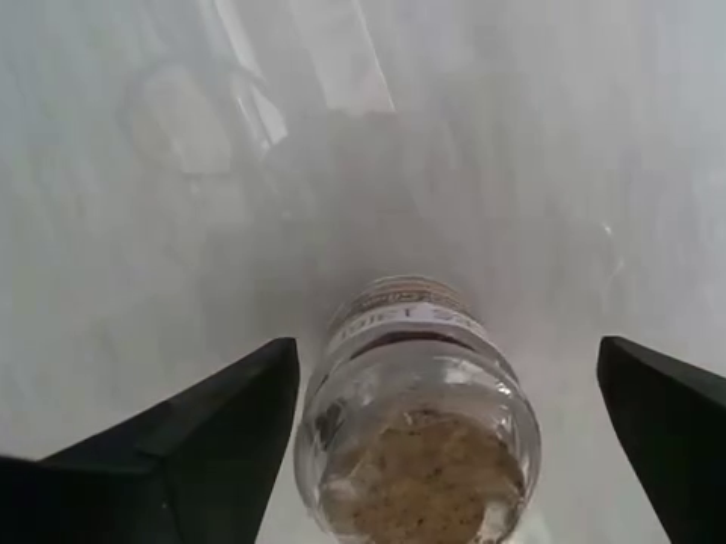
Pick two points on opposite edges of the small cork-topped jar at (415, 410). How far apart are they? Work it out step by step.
Physical size: about 4.2 cm
Opposite edges: (304, 410), (531, 410)
Size in the image = 531 - 304 = 227 px
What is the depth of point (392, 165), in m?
0.12
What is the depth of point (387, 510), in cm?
8.2
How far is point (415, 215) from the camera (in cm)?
12.7
